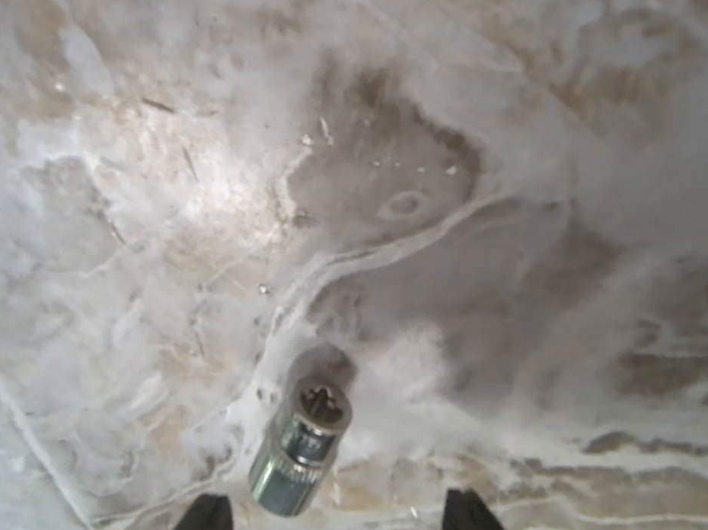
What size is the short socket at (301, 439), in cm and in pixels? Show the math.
Physical size: about 2.9 cm
Opposite edges: (267, 509), (331, 382)
Apparent size = sqrt((331 - 267)^2 + (509 - 382)^2) = 142 px
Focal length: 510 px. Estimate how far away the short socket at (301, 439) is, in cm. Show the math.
Depth = focal length * physical size / apparent size = 510 * 2.9 / 142 = 10.4 cm
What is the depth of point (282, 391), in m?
0.118
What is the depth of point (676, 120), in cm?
8.4
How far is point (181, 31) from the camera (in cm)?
9.1
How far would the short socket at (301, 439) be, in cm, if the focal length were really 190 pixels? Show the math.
Depth = focal length * physical size / apparent size = 190 * 2.9 / 142 = 3.9 cm
